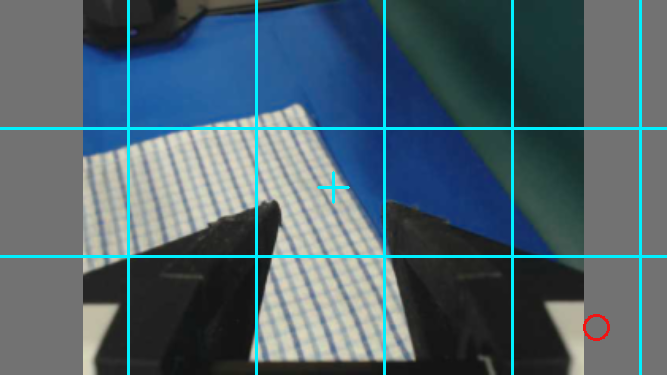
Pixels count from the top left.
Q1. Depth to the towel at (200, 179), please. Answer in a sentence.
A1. In camera coordinates, the towel at (200, 179) has a depth of 52.1 centimetres.

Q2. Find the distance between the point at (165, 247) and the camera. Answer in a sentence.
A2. The point at (165, 247) lies at roughly 10.1 centimetres from the camera.

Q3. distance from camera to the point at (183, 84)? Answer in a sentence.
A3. In this image, the depth of the point at (183, 84) is roughly 62.8 centimetres.

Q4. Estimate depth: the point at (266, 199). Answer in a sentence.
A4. The estimated depth of the point at (266, 199) from the camera is 50.7 centimetres.

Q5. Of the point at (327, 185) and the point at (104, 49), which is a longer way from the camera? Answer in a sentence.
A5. Of the point at (327, 185) and the point at (104, 49), the one with the larger depth is the point at (104, 49).

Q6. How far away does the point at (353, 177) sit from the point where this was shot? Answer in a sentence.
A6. Relative to the camera, the point at (353, 177) sits at a depth of 54.0 centimetres.

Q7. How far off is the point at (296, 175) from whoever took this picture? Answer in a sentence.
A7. The z-distance from the camera to the point at (296, 175) is 53.4 centimetres.

